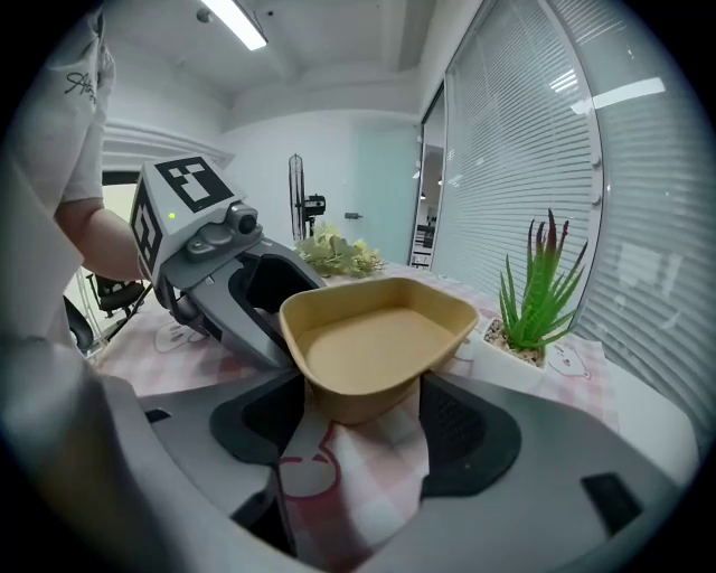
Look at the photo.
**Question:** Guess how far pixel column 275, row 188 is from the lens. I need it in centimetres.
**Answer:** 202

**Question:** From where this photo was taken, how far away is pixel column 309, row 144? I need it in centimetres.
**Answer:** 178

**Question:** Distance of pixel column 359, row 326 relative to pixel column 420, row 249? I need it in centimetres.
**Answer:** 259

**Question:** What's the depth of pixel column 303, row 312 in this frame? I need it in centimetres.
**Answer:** 15

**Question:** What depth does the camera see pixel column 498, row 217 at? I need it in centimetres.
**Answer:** 57

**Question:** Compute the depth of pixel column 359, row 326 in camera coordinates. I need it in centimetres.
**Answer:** 17

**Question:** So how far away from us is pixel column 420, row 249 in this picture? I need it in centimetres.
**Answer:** 249

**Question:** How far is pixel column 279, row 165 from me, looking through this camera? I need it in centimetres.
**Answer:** 190

